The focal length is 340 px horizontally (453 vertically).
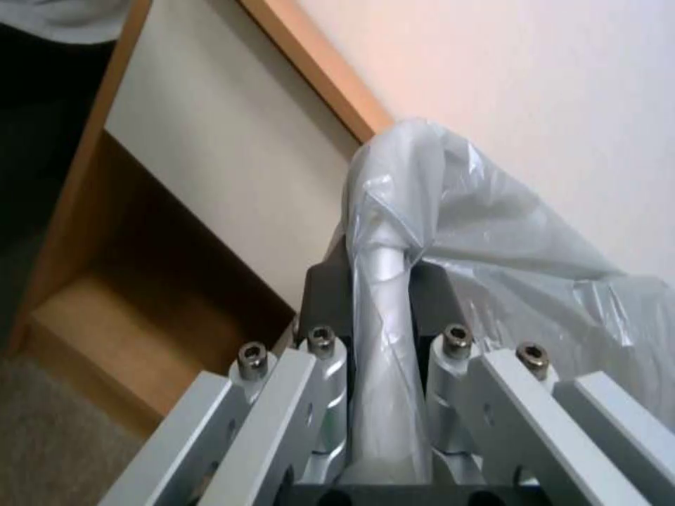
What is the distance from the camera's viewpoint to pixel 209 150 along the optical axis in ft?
1.00

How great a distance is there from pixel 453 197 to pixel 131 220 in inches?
20.86

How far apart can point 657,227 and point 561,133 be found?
246 mm

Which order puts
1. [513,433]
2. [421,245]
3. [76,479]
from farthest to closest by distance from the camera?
[76,479]
[421,245]
[513,433]

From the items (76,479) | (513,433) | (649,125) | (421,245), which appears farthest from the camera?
(649,125)

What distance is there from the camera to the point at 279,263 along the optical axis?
1.102ft

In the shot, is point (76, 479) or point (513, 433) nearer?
point (513, 433)

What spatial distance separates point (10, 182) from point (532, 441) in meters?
0.66

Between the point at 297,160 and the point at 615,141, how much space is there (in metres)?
0.60

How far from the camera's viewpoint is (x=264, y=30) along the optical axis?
269 millimetres

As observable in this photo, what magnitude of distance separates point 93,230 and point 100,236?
37 millimetres

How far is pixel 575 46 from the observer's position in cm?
55.1

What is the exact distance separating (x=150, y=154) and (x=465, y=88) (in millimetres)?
488

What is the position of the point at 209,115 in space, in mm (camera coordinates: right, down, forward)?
(-111, -89, 294)

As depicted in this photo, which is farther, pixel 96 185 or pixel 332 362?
pixel 96 185

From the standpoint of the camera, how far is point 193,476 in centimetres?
7.0

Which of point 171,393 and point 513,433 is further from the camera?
point 171,393

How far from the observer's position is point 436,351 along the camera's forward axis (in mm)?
93

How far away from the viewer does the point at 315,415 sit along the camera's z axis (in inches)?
3.34

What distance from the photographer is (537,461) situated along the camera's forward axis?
2.56 inches

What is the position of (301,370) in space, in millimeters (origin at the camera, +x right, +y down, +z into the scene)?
(-9, 21, 83)

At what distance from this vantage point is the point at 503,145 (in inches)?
23.77

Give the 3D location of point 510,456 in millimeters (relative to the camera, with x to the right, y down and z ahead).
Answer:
(37, 33, 73)
